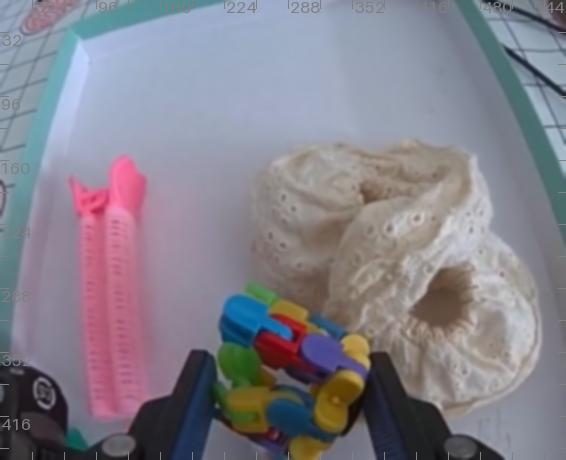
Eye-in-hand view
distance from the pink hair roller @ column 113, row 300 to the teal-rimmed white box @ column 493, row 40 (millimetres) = 197
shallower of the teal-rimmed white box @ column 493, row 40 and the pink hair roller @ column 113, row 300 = pink hair roller
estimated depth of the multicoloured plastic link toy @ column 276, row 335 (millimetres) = 98
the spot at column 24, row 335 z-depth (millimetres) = 162
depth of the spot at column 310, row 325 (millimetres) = 102
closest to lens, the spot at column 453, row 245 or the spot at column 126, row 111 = spot at column 453, row 245
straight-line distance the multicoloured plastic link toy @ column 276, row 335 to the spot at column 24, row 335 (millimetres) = 128
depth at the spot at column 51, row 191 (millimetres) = 199
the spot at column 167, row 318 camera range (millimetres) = 165
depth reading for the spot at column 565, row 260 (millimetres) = 139
